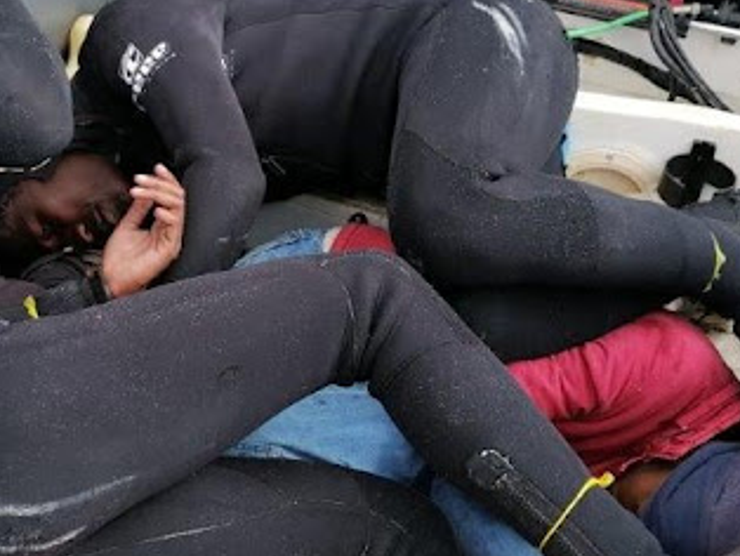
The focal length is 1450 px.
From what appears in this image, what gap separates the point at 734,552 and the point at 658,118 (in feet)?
2.77

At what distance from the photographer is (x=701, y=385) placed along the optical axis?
71.5 inches

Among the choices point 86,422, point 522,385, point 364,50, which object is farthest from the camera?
point 364,50

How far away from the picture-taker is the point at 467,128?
5.95 ft

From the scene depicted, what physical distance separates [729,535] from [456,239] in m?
0.46

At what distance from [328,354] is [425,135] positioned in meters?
0.44

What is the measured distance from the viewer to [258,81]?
2029 mm

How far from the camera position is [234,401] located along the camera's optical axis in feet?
4.60

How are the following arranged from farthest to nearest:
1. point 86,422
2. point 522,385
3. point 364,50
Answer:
point 364,50 > point 522,385 > point 86,422

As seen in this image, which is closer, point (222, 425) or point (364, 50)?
point (222, 425)

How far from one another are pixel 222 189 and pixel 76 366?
0.50 meters

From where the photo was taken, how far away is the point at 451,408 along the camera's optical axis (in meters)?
1.47

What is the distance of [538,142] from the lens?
187 cm

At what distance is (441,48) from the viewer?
1.91m

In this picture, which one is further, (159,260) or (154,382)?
(159,260)

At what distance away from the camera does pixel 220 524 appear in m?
1.43

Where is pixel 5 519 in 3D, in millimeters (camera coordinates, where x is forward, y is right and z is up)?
(1297, -331, -220)

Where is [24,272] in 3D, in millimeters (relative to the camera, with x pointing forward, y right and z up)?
(1953, -471, 8)

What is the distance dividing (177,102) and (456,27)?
1.25 ft

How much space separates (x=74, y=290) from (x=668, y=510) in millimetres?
761

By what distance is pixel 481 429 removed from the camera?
4.81ft

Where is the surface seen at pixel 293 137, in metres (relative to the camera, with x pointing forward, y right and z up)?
(2.07, -0.11, 0.20)

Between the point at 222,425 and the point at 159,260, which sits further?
the point at 159,260
